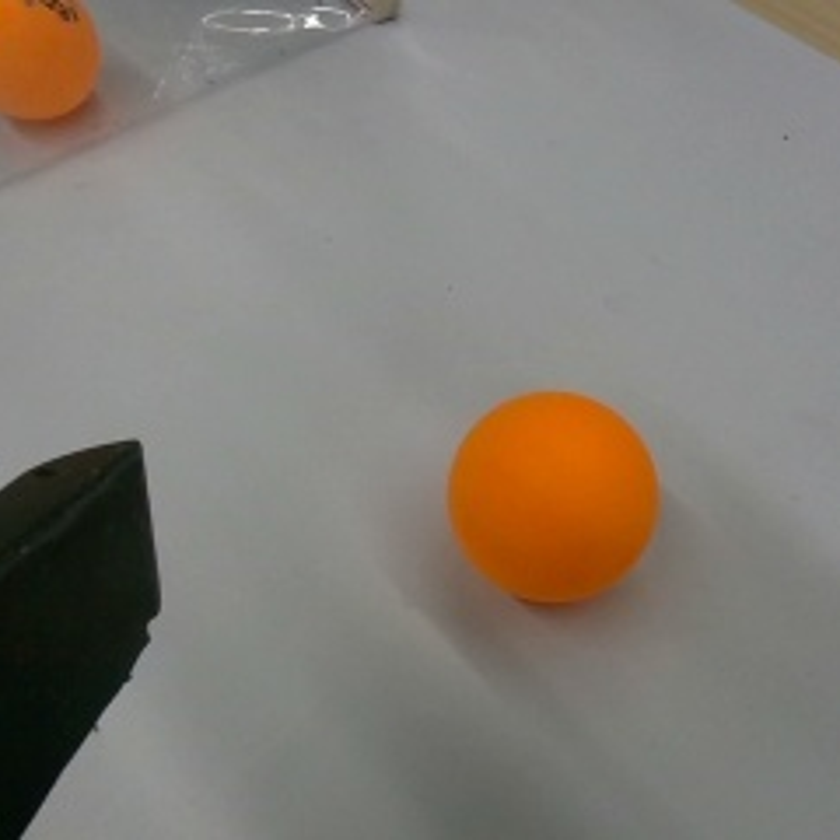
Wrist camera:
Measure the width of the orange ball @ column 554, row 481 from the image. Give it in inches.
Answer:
Close to 1.5 inches.
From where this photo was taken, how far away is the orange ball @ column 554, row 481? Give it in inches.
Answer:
It's roughly 5.1 inches from the lens.
